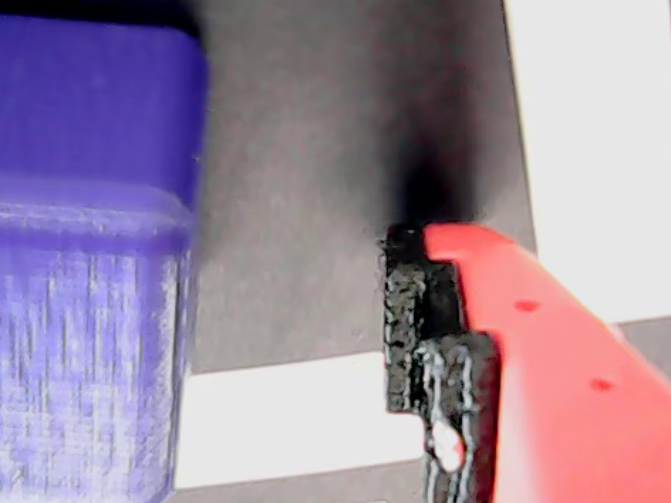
The point at [70, 73] is how far from the camera, in metres? Format: JSON -> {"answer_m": 0.112}
The point at [646, 334] is how far from the camera, in metres? Format: JSON -> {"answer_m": 0.147}
The point at [349, 158] is how far from the camera, in metres? Format: JSON -> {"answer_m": 0.135}
